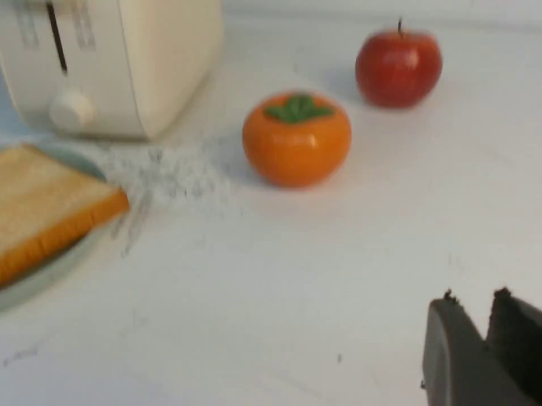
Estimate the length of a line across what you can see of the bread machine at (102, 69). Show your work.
Real size ≈ 19.2 cm
Edges: (1, 69), (210, 69)
Apparent size = 210 − 1 = 209 px
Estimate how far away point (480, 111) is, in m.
0.498
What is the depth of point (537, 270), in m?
0.316
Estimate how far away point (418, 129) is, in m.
0.470
